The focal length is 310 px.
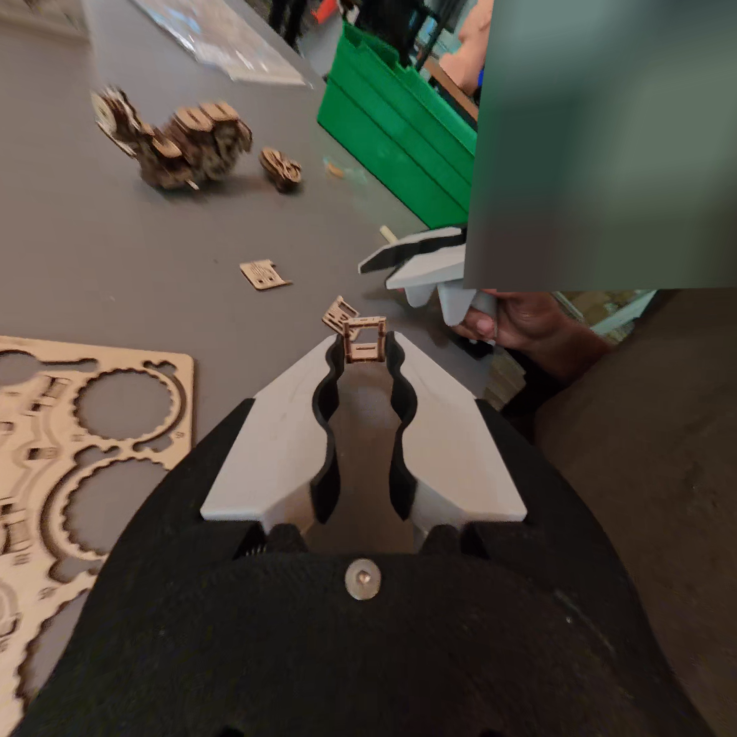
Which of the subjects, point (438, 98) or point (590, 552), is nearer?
point (590, 552)

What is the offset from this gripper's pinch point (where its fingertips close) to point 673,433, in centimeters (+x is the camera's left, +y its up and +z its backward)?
(-15.8, -4.8, -0.8)

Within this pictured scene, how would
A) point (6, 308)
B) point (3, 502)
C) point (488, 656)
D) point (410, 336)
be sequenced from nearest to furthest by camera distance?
point (488, 656)
point (3, 502)
point (6, 308)
point (410, 336)

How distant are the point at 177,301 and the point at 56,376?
0.07m

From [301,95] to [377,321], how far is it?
498mm

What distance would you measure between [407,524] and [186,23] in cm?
58.2

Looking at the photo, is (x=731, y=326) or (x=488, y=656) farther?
(x=731, y=326)

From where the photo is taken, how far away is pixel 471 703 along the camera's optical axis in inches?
1.52

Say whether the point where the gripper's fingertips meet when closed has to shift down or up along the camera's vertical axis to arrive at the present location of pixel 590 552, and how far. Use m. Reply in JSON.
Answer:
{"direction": "down", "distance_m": 0.049}

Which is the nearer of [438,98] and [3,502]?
[3,502]

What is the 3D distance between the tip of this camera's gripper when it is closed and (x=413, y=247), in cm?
12.5

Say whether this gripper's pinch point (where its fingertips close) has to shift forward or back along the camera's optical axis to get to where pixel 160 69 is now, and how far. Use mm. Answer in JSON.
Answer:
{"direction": "forward", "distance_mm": 134}

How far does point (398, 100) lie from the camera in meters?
0.38

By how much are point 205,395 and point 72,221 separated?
119 mm

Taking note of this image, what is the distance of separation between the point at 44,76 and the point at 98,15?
5.71 inches

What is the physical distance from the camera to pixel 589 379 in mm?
251

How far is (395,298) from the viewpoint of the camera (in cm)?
30.4

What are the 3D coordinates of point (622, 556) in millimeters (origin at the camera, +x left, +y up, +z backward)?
(-126, -93, -153)

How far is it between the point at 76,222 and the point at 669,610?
1.097 ft

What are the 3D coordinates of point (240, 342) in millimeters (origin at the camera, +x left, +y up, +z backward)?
(76, 15, -182)

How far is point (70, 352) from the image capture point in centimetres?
13.1

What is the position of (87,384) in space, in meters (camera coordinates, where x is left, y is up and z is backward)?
(0.119, -0.007, -0.131)

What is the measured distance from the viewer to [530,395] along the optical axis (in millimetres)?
409

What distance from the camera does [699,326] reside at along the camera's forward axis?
0.18 metres

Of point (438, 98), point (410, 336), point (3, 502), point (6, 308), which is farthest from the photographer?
point (438, 98)

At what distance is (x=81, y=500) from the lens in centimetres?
11.2

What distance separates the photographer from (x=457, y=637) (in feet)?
0.14
